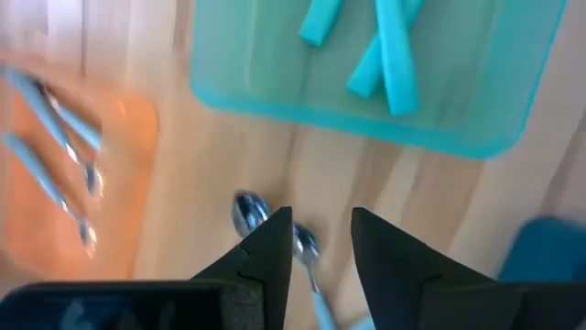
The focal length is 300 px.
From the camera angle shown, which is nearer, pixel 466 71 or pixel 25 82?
pixel 466 71

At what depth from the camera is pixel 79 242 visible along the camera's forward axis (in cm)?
32.3

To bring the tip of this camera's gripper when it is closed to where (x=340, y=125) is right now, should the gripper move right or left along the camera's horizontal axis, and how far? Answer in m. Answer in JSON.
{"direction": "right", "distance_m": 0.024}

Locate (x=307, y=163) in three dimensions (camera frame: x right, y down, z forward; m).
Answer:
(0.009, -0.003, 0.243)

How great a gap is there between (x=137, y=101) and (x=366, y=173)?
8.20 inches

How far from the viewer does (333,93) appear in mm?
226

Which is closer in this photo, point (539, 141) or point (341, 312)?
point (539, 141)

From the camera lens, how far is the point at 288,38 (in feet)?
0.74

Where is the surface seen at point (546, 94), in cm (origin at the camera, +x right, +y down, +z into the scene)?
(16.6, -4.8, 19.4)

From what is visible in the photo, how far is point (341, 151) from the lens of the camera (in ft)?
0.77

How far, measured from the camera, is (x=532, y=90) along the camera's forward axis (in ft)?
0.64

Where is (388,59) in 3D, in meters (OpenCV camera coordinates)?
(0.060, -0.069, 0.189)

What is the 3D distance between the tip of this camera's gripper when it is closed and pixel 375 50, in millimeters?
136

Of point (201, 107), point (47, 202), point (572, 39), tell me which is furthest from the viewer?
point (47, 202)

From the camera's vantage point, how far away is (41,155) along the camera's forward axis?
306 mm

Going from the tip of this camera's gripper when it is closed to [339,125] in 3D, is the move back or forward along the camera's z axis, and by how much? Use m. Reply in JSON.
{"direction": "forward", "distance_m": 0.121}

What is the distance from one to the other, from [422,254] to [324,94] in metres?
0.18

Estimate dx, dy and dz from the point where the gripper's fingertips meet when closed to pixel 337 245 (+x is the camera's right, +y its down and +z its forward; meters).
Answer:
(0.025, 0.047, 0.142)

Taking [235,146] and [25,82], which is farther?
[25,82]

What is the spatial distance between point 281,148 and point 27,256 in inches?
13.42

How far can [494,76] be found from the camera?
19.8 cm

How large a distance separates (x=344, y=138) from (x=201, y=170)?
5.15 inches

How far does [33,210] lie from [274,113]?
0.31 meters

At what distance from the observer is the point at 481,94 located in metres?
0.20

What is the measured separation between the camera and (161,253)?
0.30 metres

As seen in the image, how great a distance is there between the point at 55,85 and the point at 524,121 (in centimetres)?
40.3

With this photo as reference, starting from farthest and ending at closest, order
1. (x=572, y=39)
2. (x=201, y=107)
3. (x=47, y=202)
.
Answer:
(x=47, y=202) > (x=201, y=107) > (x=572, y=39)
